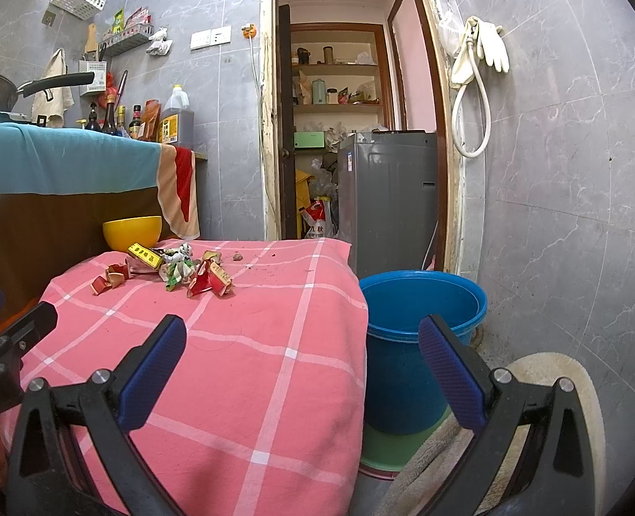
The spot at pixel 401,397 appears at a camera distance of 410 mm.
The distance from the camera to the spot at pixel 180,426 comes out to 130 mm.
From where the picture was taken, the spot at pixel 327,404 is about 173 mm away.
